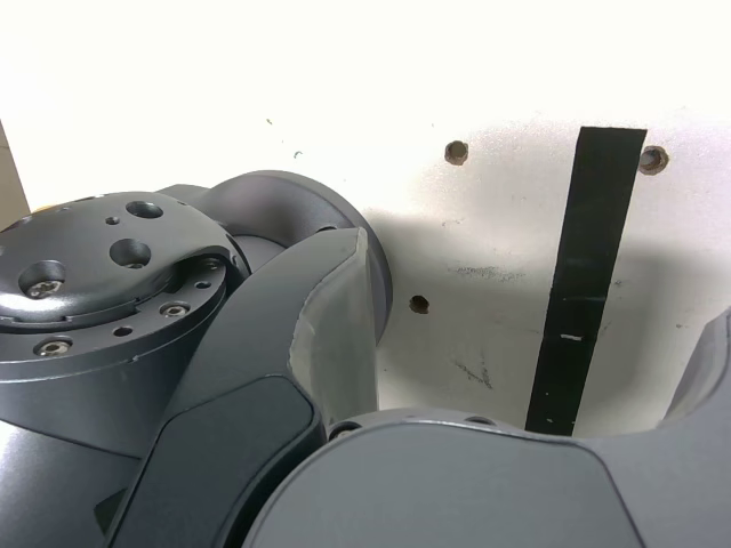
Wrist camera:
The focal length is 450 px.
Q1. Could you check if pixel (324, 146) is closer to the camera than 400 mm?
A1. Yes

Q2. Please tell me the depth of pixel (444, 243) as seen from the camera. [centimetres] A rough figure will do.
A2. 18 cm

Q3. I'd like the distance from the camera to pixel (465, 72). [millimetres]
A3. 153 mm

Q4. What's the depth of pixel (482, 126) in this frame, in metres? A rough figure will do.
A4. 0.16 m

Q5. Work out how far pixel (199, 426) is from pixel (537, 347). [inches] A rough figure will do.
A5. 6 in

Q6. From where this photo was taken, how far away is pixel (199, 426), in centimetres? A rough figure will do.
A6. 7 cm

